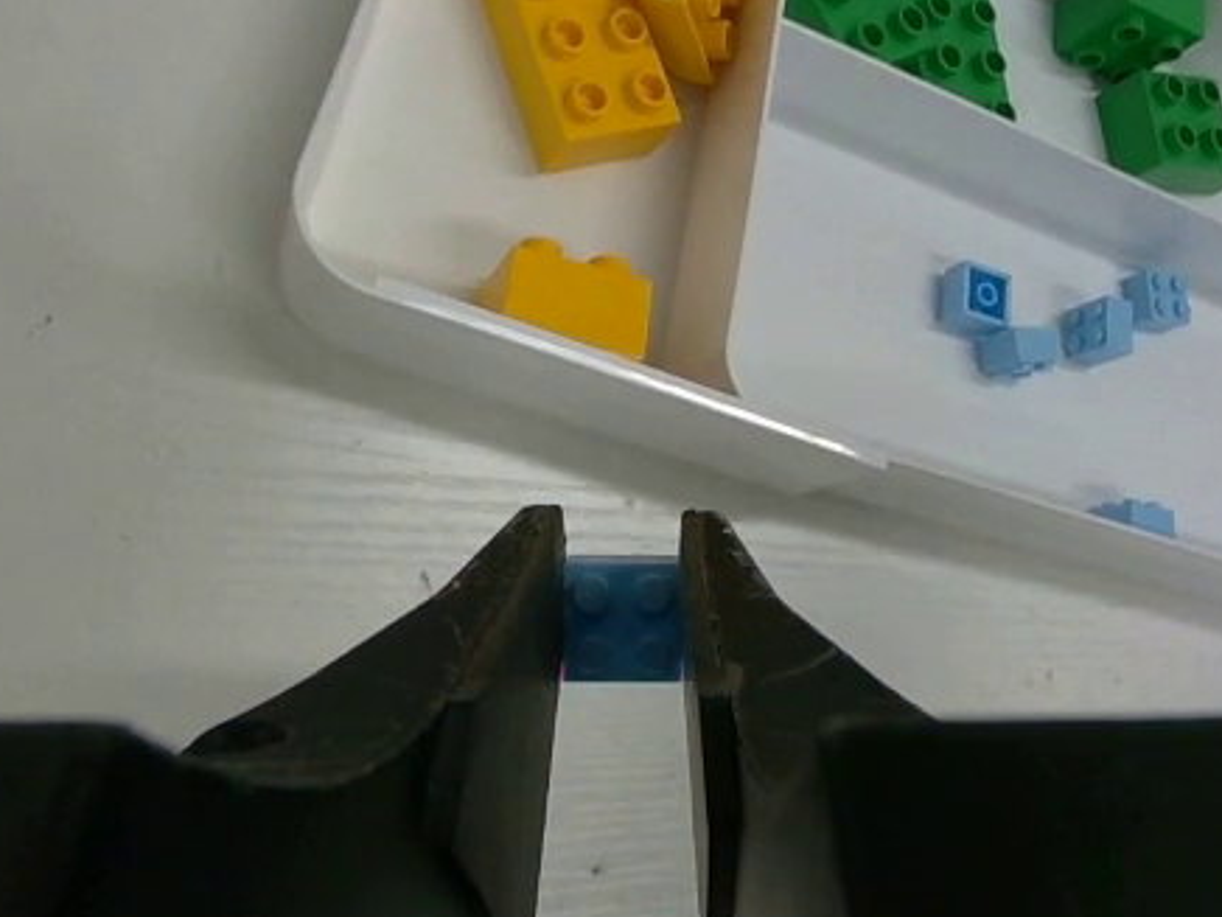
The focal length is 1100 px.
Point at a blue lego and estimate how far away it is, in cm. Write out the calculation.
Pixel: (623, 601)
Endpoints: (623, 559), (623, 680)
Apparent span = 680 - 559 = 121 px
Physical span ~ 1.5 cm
Distance from the camera = focal length * physical span / apparent span = 1100 * 1.5 / 121 = 13.6 cm
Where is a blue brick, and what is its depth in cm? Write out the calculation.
Pixel: (971, 293)
Endpoints: (973, 262), (973, 335)
Apparent span = 335 - 262 = 73 px
Physical span ~ 2.0 cm
Distance from the camera = focal length * physical span / apparent span = 1100 * 2.0 / 73 = 30.1 cm
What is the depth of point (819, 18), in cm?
28.7
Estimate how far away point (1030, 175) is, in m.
0.31
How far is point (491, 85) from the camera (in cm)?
26.7
